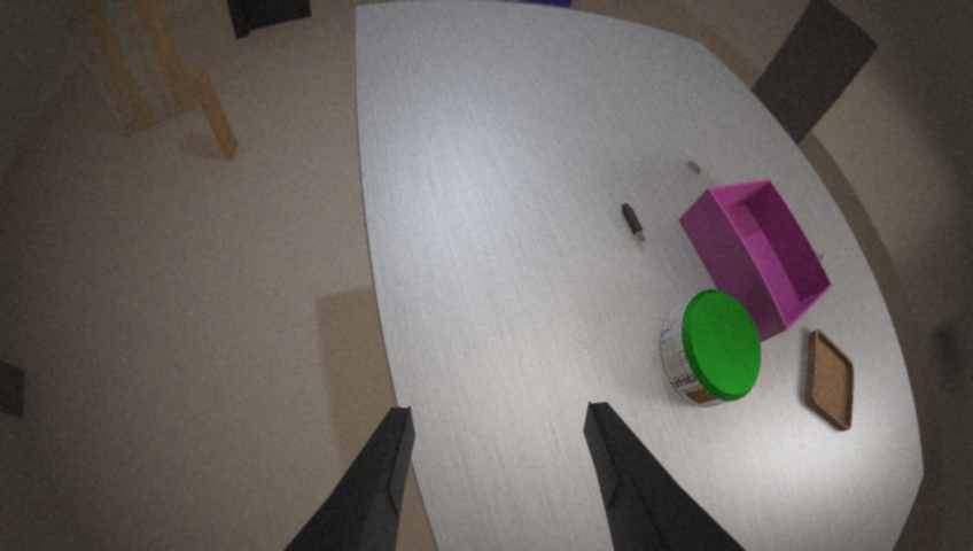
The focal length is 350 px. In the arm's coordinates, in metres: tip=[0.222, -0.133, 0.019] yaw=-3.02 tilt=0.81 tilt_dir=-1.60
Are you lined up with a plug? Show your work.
Plug: at (633, 222)
Going straight down, the gripper lands at: (475, 428)
Gap right in the picture ≈ 0.132 m
Gap up in the picture ≈ 0.154 m
Picture right, in the arm's axes = (cos(yaw), sin(yaw)) = (cos(-3.02), sin(-3.02)) = (-0.993, -0.121)
Picture up, in the arm's axes = (-sin(yaw), cos(yaw)) = (0.121, -0.993)
Move = gap right × picture right + gap up × picture up = 0.132 × (-0.993, -0.121) + 0.154 × (0.121, -0.993) = (-0.112, -0.169) m
Goal = tip + move = (0.222, -0.133) + (-0.112, -0.169) = (0.110, -0.302) m
Length of the move = √((-0.112)² + (-0.169)²) = 0.203 m
Lined up (within 0.02 m)? 0.203 ≥ 0.02, so no
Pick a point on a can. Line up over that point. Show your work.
Can: at (710, 349)
Going straight down, the gripper lands at: (475, 428)
Gap right in the picture ≈ 0.155 m
Gap up in the picture ≈ 0.038 m
Picture right, in the arm's axes = (cos(yaw), sin(yaw)) = (cos(-3.02), sin(-3.02)) = (-0.993, -0.121)
Picture up, in the arm's axes = (-sin(yaw), cos(yaw)) = (0.121, -0.993)
Move = gap right × picture right + gap up × picture up = 0.155 × (-0.993, -0.121) + 0.038 × (0.121, -0.993) = (-0.149, -0.056) m
Goal = tip + move = (0.222, -0.133) + (-0.149, -0.056) = (0.073, -0.189) m
Length of the move = √((-0.149)² + (-0.056)²) = 0.159 m
Lined up before moving (within 0.02 m)? 0.159 ≥ 0.02, so no
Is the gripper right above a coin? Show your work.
Coin: at (693, 167)
Going straight down, the gripper lands at: (475, 428)
Gap right in the picture ≈ 0.249 m
Gap up in the picture ≈ 0.254 m
Picture right, in the arm's axes = (cos(yaw), sin(yaw)) = (cos(-3.02), sin(-3.02)) = (-0.993, -0.121)
Picture up, in the arm's axes = (-sin(yaw), cos(yaw)) = (0.121, -0.993)
Move = gap right × picture right + gap up × picture up = 0.249 × (-0.993, -0.121) + 0.254 × (0.121, -0.993) = (-0.217, -0.282) m
Goal = tip + move = (0.222, -0.133) + (-0.217, -0.282) = (0.005, -0.415) m
Length of the move = √((-0.217)² + (-0.282)²) = 0.356 m
Lined up (within 0.02 m)? 0.356 ≥ 0.02, so no
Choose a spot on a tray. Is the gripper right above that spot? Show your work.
Tray: at (767, 246)
Going straight down, the gripper lands at: (475, 428)
Gap right in the picture ≈ 0.326 m
Gap up in the picture ≈ 0.157 m
Picture right, in the arm's axes = (cos(yaw), sin(yaw)) = (cos(-3.02), sin(-3.02)) = (-0.993, -0.121)
Picture up, in the arm's axes = (-sin(yaw), cos(yaw)) = (0.121, -0.993)
Move = gap right × picture right + gap up × picture up = 0.326 × (-0.993, -0.121) + 0.157 × (0.121, -0.993) = (-0.305, -0.195) m
Goal = tip + move = (0.222, -0.133) + (-0.305, -0.195) = (-0.083, -0.328) m
Length of the move = √((-0.305)² + (-0.195)²) = 0.362 m
Lined up (within 0.02 m)? 0.362 ≥ 0.02, so no
